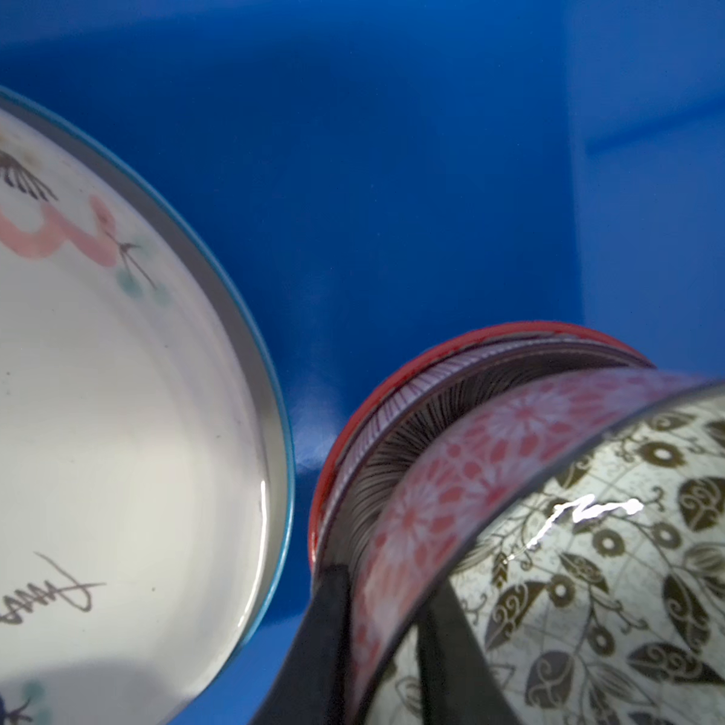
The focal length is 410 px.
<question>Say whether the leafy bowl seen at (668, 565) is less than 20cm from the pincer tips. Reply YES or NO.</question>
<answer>YES</answer>
